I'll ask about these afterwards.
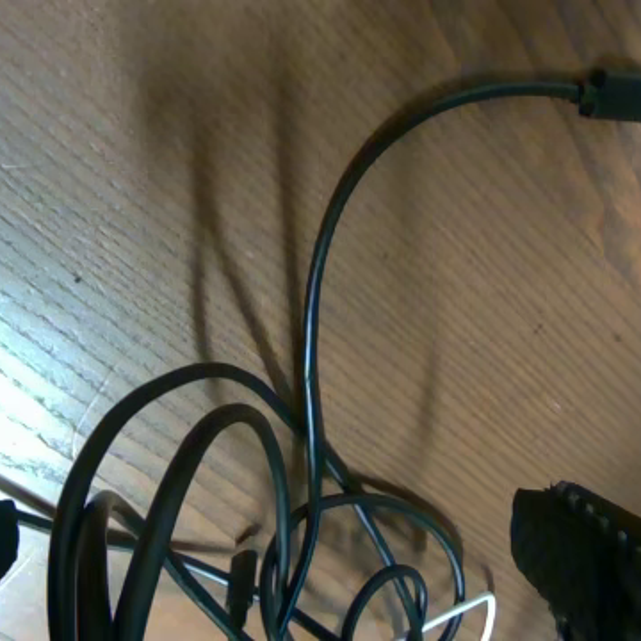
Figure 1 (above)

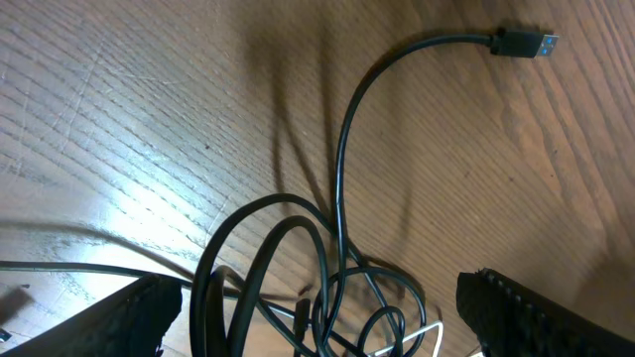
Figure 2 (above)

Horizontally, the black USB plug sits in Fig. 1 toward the right.
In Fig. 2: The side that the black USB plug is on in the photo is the right.
